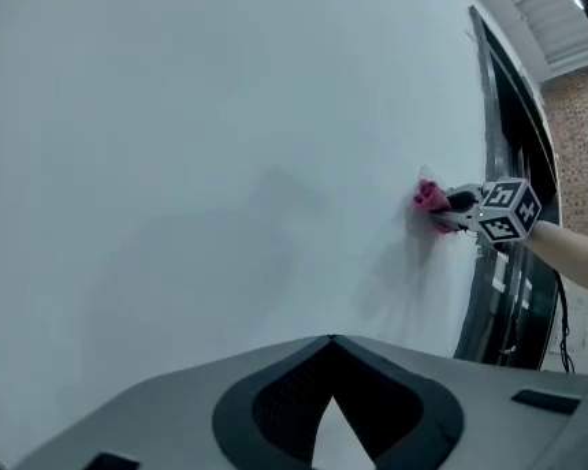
I want to know how far the point at x=373, y=324 is from the camera.
[A] 33.2 cm [B] 22.7 cm
=> A
Can you tell me whether the point at x=278, y=200 or the point at x=506, y=258 is closer to the camera?
[A] the point at x=278, y=200 [B] the point at x=506, y=258
=> A
depth from camera for the point at x=380, y=131
[A] 34.6 cm [B] 20.0 cm [C] 11.6 cm [D] 6.7 cm
=> A
is the point at x=415, y=312 more distant from the lens than the point at x=235, y=329
[A] Yes [B] No
=> A
Tell me the distance from the viewpoint to the point at x=171, y=157.
[A] 25.0 cm [B] 52.9 cm
=> A
What's the straight distance from the point at x=380, y=131 over to the point at x=171, y=157?
[A] 9.2 cm [B] 18.0 cm [C] 35.4 cm
=> C
